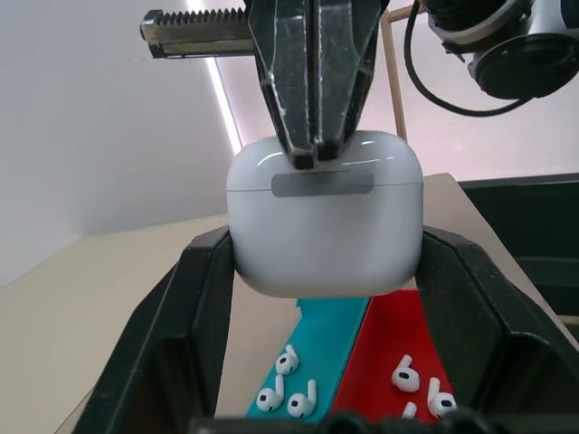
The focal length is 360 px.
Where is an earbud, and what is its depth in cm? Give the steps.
Pixel: (300, 406)
Edges: (289, 398), (316, 398)
Apparent size = 316 - 289 = 27 px
True size ~ 1.8 cm
Distance = focal length * true size / apparent size = 360 * 1.8 / 27 = 24.0 cm
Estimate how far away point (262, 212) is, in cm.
8.8
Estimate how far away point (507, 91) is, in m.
0.264
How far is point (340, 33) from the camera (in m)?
0.073
